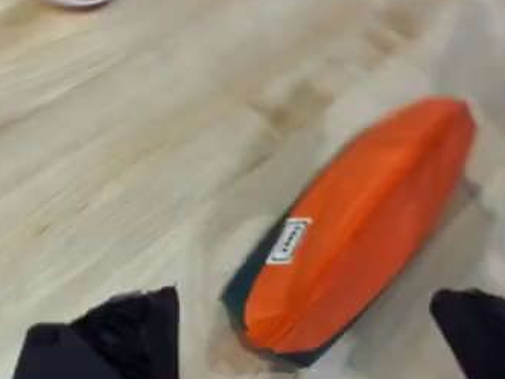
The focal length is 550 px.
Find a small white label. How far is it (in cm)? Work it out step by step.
Position in the image: (295, 227)
Endpoints: (278, 264), (299, 218)
Size in pixels = √((299 − 278)² + (264 − 218)²) = 51 px
Real size ≈ 3.4 cm
Depth = focal length × real size / size in pixels = 550 × 3.4 / 51 = 36.7 cm
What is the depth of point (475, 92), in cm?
51.0
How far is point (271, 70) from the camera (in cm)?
47.3
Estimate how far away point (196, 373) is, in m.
0.36
